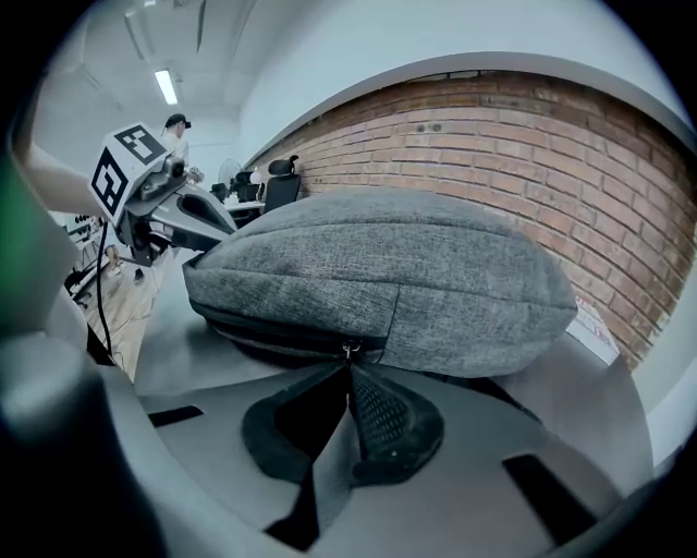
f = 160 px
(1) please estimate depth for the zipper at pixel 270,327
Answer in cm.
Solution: From the viewpoint of this photo, the zipper at pixel 270,327 is 11.8 cm away.
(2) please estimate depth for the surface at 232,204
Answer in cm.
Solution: From the viewpoint of this photo, the surface at 232,204 is 147.6 cm away.
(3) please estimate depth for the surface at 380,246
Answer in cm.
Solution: From the viewpoint of this photo, the surface at 380,246 is 10.9 cm away.
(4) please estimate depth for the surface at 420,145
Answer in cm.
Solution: From the viewpoint of this photo, the surface at 420,145 is 51.3 cm away.
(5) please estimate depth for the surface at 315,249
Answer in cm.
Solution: From the viewpoint of this photo, the surface at 315,249 is 11.3 cm away.
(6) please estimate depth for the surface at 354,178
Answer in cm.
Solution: From the viewpoint of this photo, the surface at 354,178 is 82.3 cm away.
